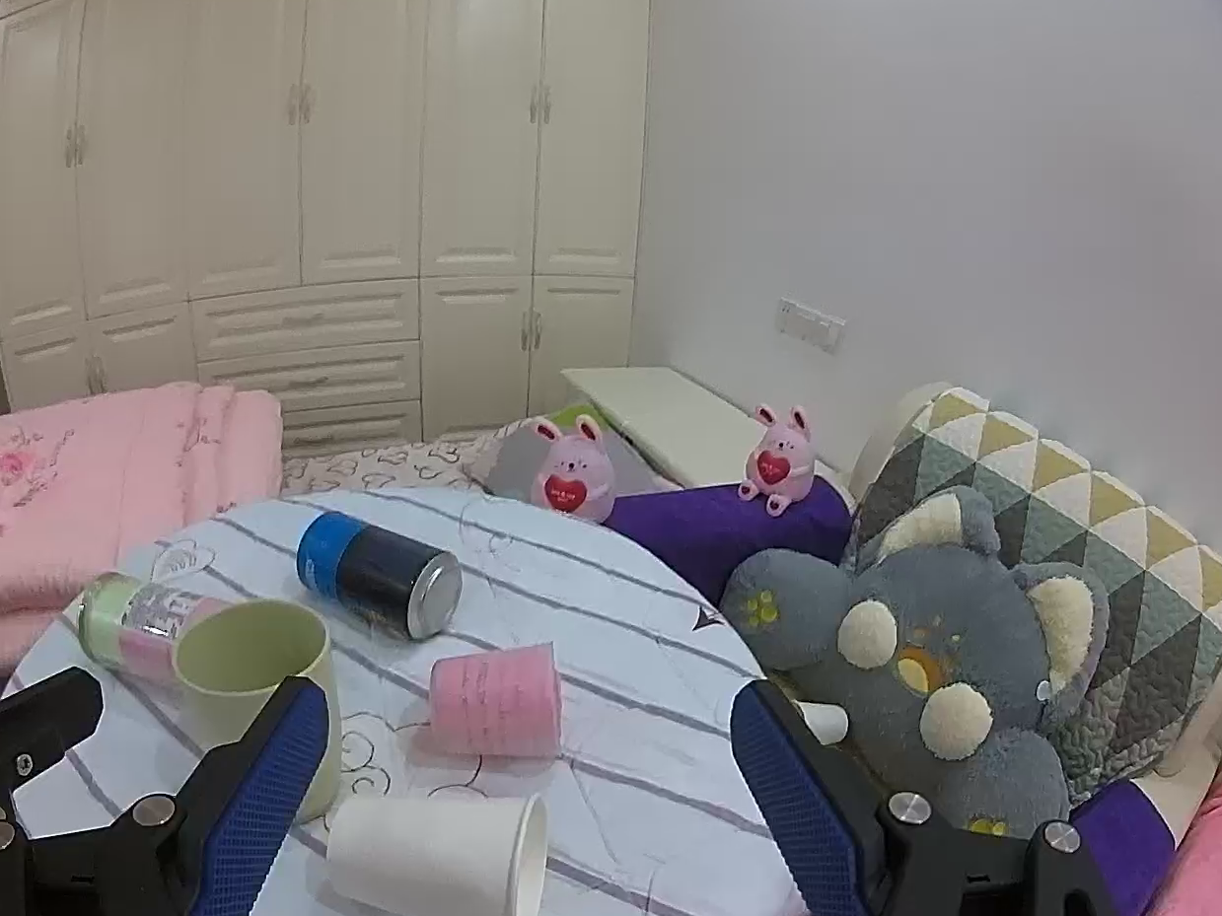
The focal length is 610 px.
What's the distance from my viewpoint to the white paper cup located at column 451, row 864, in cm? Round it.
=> ~21 centimeters.
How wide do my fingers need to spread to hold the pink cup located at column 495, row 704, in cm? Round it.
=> ~7 centimeters.
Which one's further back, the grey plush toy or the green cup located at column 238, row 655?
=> The grey plush toy.
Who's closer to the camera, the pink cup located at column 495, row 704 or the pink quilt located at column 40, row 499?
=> The pink cup.
